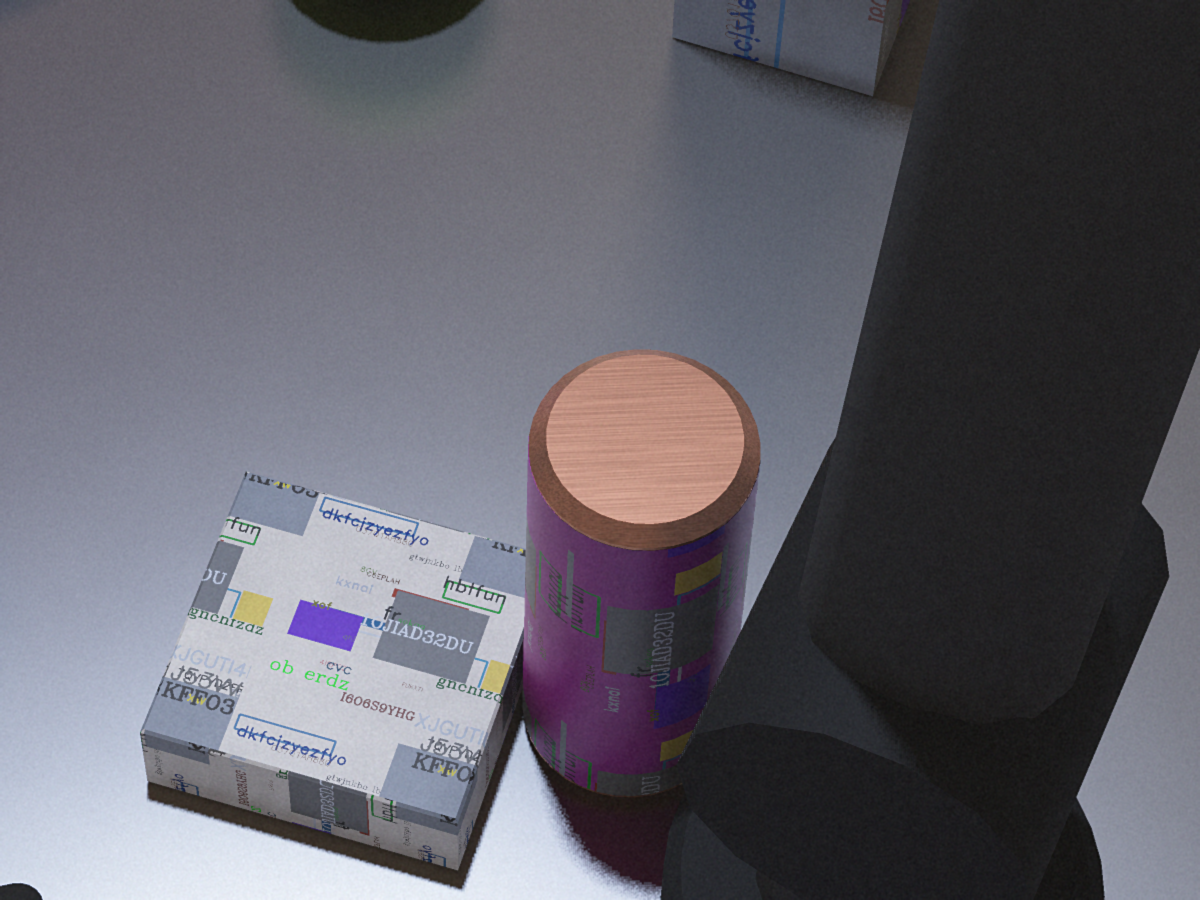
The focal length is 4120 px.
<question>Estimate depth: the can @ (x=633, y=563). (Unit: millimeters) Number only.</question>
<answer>931</answer>
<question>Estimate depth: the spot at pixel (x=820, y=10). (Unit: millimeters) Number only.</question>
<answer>1127</answer>
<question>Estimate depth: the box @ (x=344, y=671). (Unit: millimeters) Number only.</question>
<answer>1022</answer>
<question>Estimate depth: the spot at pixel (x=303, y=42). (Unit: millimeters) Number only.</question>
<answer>1157</answer>
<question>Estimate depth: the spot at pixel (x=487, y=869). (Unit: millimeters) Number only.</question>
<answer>1027</answer>
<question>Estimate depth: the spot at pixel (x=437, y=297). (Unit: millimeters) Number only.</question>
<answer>1114</answer>
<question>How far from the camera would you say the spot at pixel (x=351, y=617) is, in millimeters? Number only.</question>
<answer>1030</answer>
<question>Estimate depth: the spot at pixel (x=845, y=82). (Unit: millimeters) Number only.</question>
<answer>1150</answer>
